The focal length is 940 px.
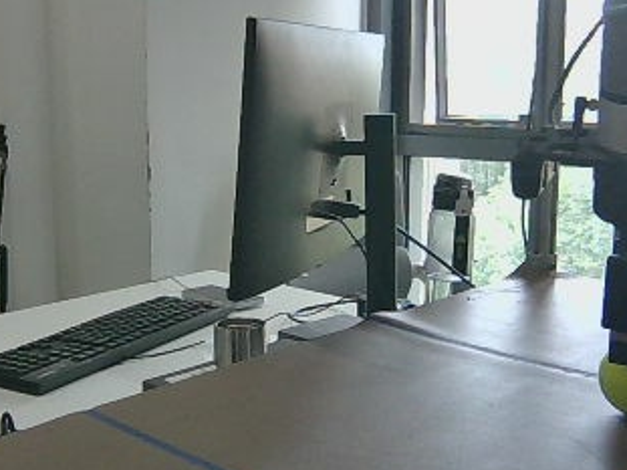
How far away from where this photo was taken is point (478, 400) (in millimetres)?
850

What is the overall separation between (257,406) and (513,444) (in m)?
0.217

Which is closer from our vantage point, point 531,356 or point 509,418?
point 509,418

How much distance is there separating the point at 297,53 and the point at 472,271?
18.50 inches

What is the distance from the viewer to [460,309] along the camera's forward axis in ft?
3.798

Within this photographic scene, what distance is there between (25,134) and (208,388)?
6.396ft

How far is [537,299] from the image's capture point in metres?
1.219

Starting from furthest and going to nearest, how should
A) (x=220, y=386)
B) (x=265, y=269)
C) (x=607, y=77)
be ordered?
(x=265, y=269) → (x=220, y=386) → (x=607, y=77)

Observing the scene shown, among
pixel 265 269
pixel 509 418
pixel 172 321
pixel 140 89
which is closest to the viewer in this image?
pixel 509 418

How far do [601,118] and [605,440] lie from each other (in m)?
0.255

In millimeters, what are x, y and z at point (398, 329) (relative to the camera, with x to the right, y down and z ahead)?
(95, 108, 1076)

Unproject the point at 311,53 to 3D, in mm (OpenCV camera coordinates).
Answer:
(-3, -226, 1170)

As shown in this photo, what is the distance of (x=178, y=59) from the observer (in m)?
2.477

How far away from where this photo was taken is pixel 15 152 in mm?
2658

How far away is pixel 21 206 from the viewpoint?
2.690 metres

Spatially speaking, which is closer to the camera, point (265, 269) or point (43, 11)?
point (265, 269)

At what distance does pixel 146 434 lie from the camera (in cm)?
75.4

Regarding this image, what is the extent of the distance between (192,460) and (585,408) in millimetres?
354

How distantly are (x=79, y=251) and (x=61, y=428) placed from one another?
6.404 feet

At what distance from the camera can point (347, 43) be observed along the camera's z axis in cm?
130.0

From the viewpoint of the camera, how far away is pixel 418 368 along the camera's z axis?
93.8cm

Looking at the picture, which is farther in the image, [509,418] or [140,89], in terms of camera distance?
[140,89]

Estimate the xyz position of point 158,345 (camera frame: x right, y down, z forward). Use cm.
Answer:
(-22.4, 16.0, 133.6)
